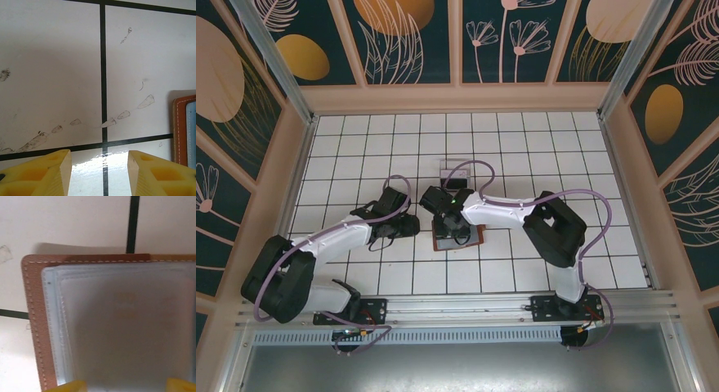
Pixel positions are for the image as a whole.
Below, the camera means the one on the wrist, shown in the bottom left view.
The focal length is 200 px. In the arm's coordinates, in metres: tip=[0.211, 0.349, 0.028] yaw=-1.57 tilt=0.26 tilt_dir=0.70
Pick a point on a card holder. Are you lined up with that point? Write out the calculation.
Card holder: at (36, 334)
Going straight down, the gripper lands at: (127, 384)
Error right in the image ≈ -0.047 m
Error up in the image ≈ 0.022 m
Image right, in the arm's axes = (cos(yaw), sin(yaw)) = (cos(-1.57), sin(-1.57)) = (0.001, -1.000)
Image up, in the arm's axes = (-sin(yaw), cos(yaw)) = (1.000, 0.001)
Move = error right × image right + error up × image up = -0.047 × (0.001, -1.000) + 0.022 × (1.000, 0.001) = (0.022, 0.047) m
Goal = tip + move = (0.211, 0.349) + (0.022, 0.047) = (0.233, 0.396) m
Distance to move = √(0.022² + 0.047²) = 0.052 m
Lined up (within 0.02 m)? 0.052 ≥ 0.02, so no
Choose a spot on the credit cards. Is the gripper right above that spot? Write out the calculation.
Credit cards: at (132, 324)
Going straight down, the gripper lands at: (127, 384)
Error right in the image ≈ 0.002 m
Error up in the image ≈ 0.030 m
Image right, in the arm's axes = (cos(yaw), sin(yaw)) = (cos(-1.57), sin(-1.57)) = (0.001, -1.000)
Image up, in the arm's axes = (-sin(yaw), cos(yaw)) = (1.000, 0.001)
Move = error right × image right + error up × image up = 0.002 × (0.001, -1.000) + 0.030 × (1.000, 0.001) = (0.030, -0.002) m
Goal = tip + move = (0.211, 0.349) + (0.030, -0.002) = (0.241, 0.347) m
Distance to move = √(0.030² + (-0.002)²) = 0.030 m
Lined up (within 0.02 m)? 0.030 ≥ 0.02, so no
